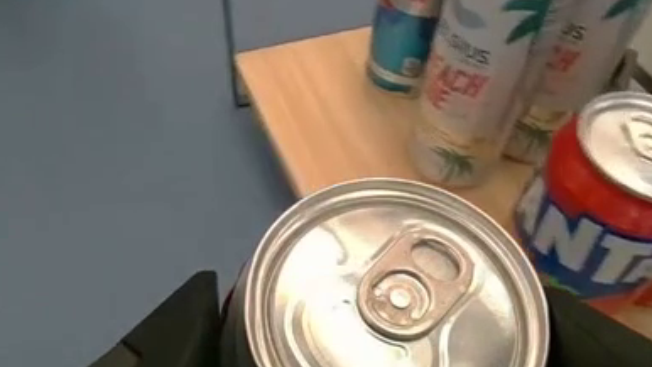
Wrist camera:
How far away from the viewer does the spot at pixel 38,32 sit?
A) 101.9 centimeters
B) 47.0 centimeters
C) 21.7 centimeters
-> B) 47.0 centimeters
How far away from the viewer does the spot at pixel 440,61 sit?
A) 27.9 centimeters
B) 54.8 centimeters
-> A) 27.9 centimeters
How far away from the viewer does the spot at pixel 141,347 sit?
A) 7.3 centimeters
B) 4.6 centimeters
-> A) 7.3 centimeters
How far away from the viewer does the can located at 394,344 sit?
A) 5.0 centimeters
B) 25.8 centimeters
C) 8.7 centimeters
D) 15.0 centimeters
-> C) 8.7 centimeters
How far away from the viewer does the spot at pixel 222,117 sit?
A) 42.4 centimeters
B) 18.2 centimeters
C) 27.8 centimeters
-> A) 42.4 centimeters
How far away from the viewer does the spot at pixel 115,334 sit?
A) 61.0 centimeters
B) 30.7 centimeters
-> B) 30.7 centimeters
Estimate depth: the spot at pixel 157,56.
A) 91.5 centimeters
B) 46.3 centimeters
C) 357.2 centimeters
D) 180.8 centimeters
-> B) 46.3 centimeters
